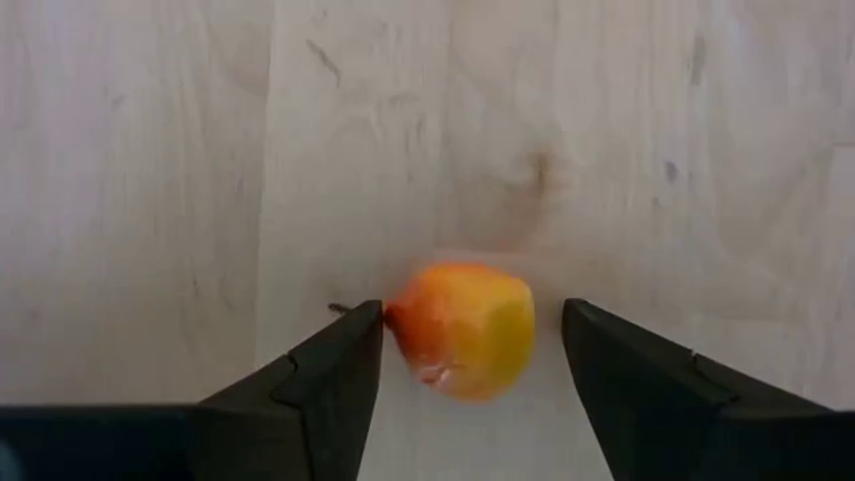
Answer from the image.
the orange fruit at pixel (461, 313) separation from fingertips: 0.5 inches
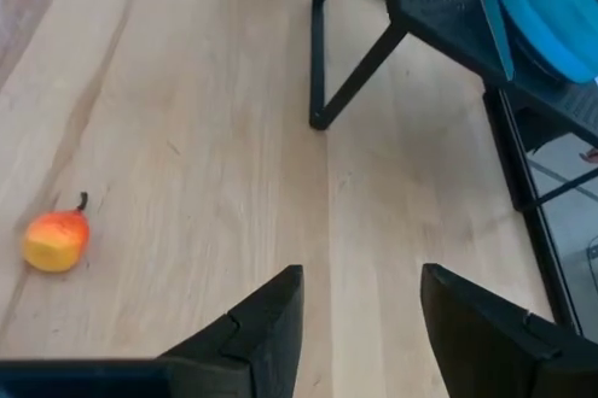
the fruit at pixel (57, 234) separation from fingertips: 6.7 inches
